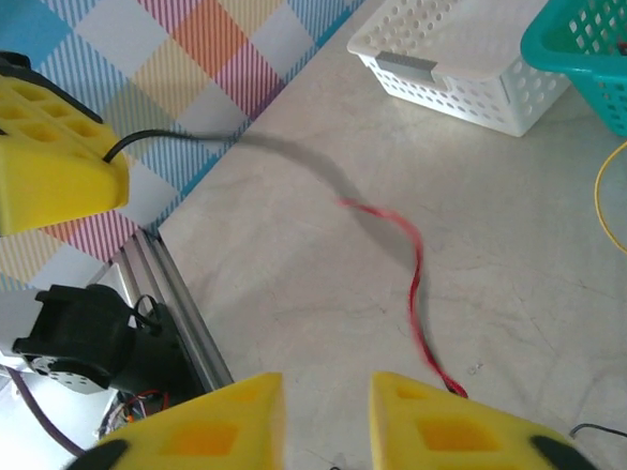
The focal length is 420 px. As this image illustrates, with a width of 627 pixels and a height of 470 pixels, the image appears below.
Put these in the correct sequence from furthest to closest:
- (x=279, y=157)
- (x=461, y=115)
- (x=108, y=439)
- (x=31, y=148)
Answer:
(x=279, y=157)
(x=461, y=115)
(x=31, y=148)
(x=108, y=439)

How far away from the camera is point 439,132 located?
426 millimetres

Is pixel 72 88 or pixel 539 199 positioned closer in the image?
pixel 539 199

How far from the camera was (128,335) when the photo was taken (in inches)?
16.08

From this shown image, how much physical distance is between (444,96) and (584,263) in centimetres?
19.7

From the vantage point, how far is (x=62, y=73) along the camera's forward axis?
565mm

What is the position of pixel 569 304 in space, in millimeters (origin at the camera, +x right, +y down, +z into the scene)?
(171, 46, 276)

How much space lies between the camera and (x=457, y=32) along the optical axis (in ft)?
1.601

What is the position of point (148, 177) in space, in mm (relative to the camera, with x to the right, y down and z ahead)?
(-267, -94, 685)

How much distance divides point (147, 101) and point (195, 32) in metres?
0.125

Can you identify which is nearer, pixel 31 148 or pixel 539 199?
pixel 31 148

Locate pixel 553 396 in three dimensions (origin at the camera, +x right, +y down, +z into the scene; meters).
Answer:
(0.148, 0.100, 0.254)

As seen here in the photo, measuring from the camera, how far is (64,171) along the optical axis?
0.140m

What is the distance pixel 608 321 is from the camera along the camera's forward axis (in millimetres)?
258

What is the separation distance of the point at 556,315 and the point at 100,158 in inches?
11.11

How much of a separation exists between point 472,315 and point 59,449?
0.523 meters

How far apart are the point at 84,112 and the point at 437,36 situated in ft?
1.490

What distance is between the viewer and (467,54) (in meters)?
0.458

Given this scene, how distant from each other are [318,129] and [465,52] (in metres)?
0.197

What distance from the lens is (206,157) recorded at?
0.721 m

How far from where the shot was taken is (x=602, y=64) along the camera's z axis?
23.3cm

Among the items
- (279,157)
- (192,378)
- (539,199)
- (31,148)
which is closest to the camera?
(31,148)

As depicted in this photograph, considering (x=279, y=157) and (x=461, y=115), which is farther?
(x=279, y=157)
